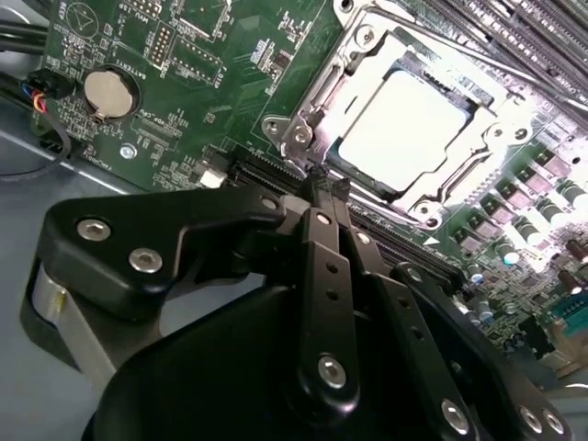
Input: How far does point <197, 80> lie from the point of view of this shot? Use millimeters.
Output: Looks like 152 millimeters.
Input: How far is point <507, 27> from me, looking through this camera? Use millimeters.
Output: Roughly 135 millimeters from the viewpoint.
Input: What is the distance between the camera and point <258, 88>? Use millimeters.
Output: Around 153 millimeters.
